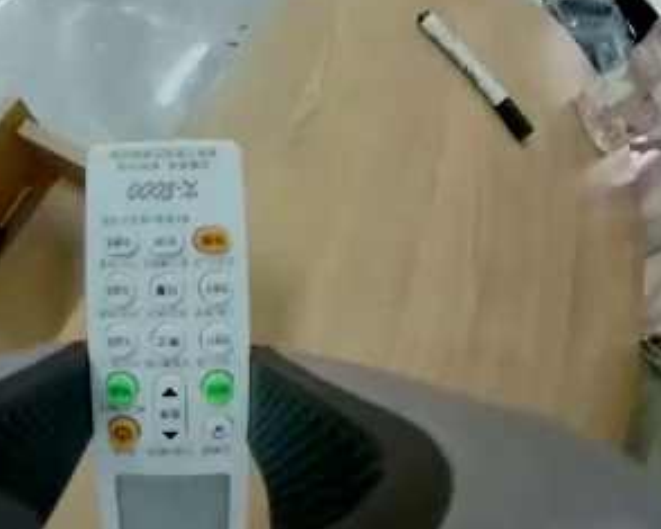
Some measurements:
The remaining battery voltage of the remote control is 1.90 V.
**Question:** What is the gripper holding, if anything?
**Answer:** A white remote control

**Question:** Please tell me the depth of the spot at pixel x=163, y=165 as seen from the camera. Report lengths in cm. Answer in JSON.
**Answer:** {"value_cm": 8.7}

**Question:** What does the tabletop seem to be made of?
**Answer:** The tabletop seems to be made of light-coloured wood or a wood-look laminate.

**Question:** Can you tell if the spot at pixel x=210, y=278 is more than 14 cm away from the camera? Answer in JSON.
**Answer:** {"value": false}

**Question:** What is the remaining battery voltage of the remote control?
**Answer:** The remote control's remaining battery voltage is 1.90 V.

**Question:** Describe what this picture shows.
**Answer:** A gripper with dark ridged fingers holds a white remote control upside down above a light wooden table, with a black-and-white marker, some clear plastic and part of a brown box-like object nearby.

